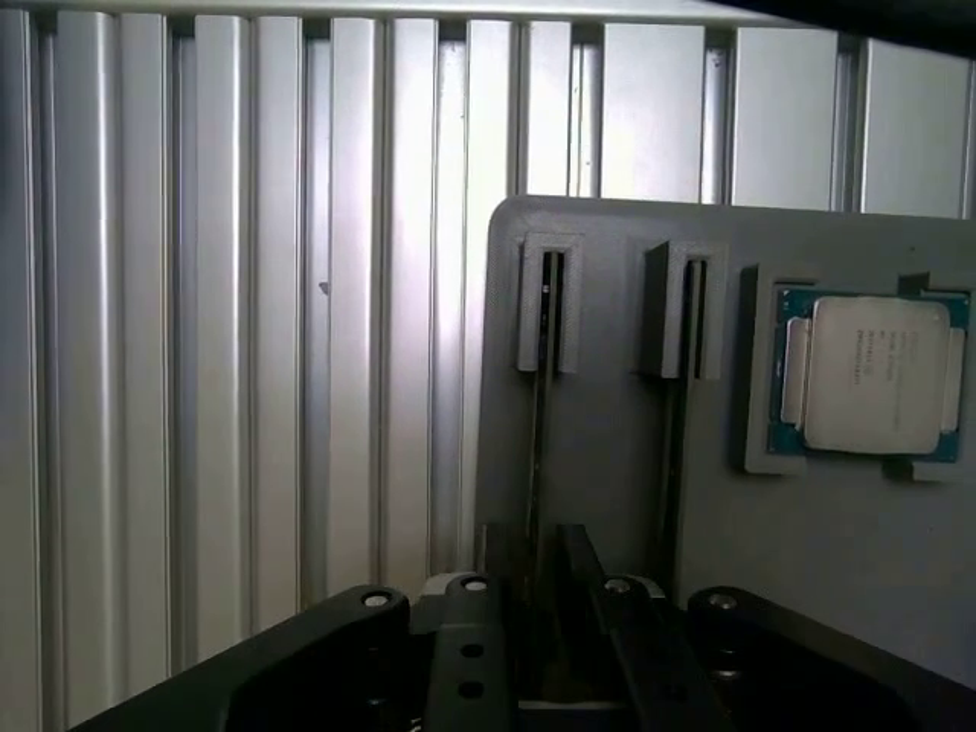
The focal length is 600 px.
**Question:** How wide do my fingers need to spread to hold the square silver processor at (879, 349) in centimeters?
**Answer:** 3.9 centimetres

